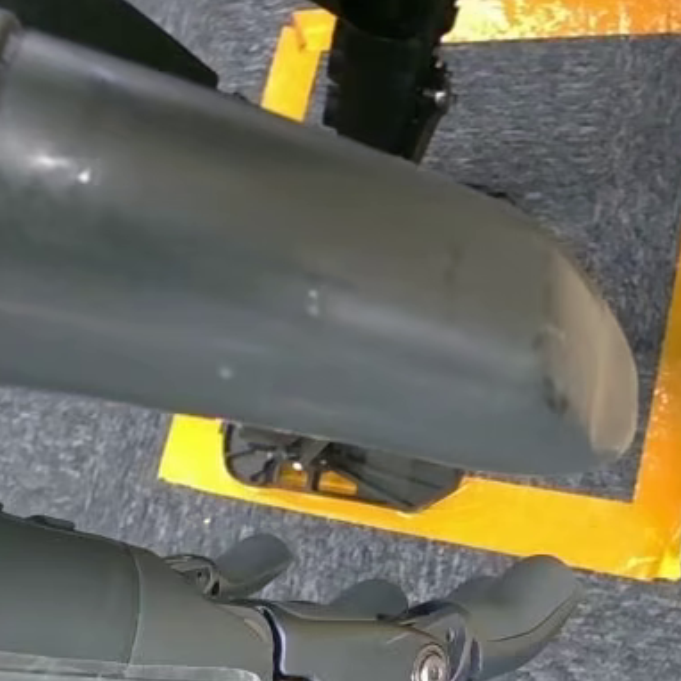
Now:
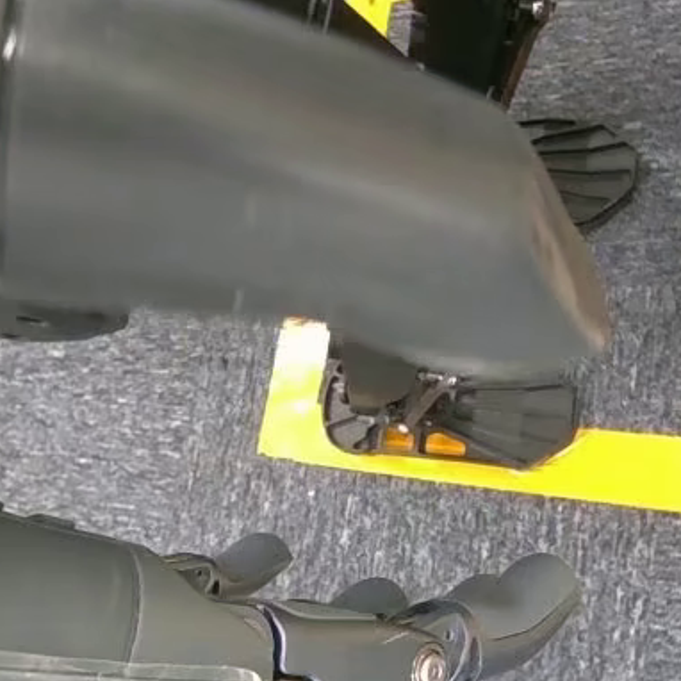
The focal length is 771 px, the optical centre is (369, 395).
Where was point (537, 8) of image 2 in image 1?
[440, 97]
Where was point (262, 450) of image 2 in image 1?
[163, 475]
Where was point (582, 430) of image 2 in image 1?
[466, 478]
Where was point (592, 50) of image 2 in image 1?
[502, 121]
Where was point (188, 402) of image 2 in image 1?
[91, 422]
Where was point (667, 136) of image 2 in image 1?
[562, 209]
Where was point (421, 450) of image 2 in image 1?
[315, 486]
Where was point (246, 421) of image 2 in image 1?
[149, 446]
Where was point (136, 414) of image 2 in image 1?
[38, 430]
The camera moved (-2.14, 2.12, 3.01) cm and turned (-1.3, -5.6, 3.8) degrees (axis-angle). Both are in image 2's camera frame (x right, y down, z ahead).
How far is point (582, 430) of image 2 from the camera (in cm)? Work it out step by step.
Match in image 1: (466, 478)
Lens distortion: small
With the camera's turn undone = (466, 478) rotated by (1.3, 5.6, -3.8) degrees = (548, 452)
Disparity in x = 548 - 582 = -34 px
Pixels from centre = 548 - 369 = 179 px
Depth = (focal length * move right - pixels from centre * move ahead) / disparity = (771 * (-2.14) - 179 * 3.01) / (-34) = (-1649.94 - 538.79) / (-34) = -2188.73 / (-34) = 64.4 cm
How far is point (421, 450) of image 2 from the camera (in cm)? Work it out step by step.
Match in image 1: (315, 486)
Lens distortion: small
With the camera's turn undone = (315, 486) rotated by (1.3, 5.6, -3.8) degrees = (396, 469)
Disparity in x = 396 - 421 = -25 px
Pixels from centre = 396 - 369 = 27 px
Depth = (focal length * move right - pixels from centre * move ahead) / disparity = (771 * (-2.14) - 27 * 3.01) / (-25) = (-1649.94 - 81.27) / (-25) = -1731.21 / (-25) = 69.2 cm
